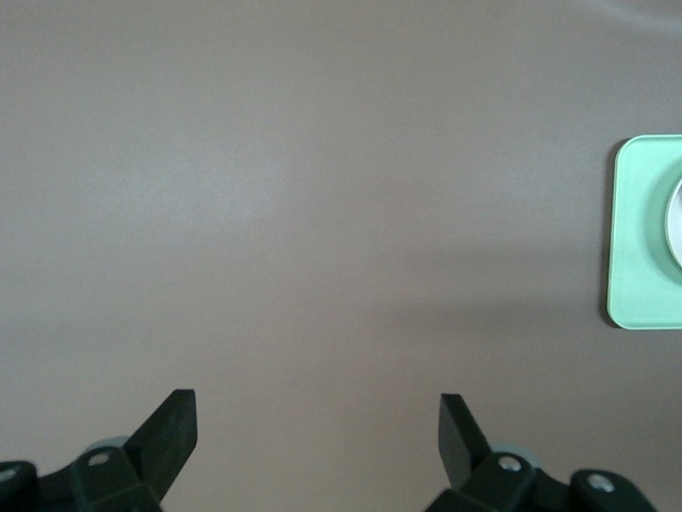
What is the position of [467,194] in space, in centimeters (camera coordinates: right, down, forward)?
(16.8, -9.0, 56.4)

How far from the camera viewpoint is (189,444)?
147mm

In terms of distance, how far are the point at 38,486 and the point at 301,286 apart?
0.47m

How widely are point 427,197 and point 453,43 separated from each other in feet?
0.68

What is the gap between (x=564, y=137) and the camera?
558mm

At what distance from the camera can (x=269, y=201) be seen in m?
0.56

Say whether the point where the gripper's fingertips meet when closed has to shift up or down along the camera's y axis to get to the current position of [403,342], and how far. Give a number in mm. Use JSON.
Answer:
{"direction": "down", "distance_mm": 54}

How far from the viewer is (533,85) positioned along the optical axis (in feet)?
1.81

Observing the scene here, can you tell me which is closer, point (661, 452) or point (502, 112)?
point (502, 112)

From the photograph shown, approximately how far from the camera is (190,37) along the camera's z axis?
544 mm

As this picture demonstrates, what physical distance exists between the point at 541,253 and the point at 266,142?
0.41m

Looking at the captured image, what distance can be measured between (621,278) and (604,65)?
291 millimetres

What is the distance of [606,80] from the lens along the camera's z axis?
551 millimetres

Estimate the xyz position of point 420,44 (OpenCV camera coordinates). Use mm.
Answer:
(101, -288, 546)

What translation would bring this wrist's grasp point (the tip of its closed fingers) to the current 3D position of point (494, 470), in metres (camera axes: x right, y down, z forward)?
(0.049, -0.009, -0.060)

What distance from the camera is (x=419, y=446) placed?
0.60 meters

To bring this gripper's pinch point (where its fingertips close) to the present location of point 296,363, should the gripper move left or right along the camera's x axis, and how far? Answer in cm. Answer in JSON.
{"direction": "left", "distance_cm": 5.7}

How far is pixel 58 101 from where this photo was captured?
55.2 centimetres

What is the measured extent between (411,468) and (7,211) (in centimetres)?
67.6

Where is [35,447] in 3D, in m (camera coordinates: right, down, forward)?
(-0.450, 0.272, 0.598)

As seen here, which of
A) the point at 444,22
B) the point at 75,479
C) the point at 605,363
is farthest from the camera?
the point at 605,363

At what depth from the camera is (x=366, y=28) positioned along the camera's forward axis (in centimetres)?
54.4

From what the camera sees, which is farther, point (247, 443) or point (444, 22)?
point (247, 443)

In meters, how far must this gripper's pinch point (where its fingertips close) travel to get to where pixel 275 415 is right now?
0.47

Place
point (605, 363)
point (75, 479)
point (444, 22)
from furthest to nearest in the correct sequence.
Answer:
point (605, 363), point (444, 22), point (75, 479)

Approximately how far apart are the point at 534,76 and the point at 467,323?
0.35 m

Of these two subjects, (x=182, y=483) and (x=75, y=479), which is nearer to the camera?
(x=75, y=479)
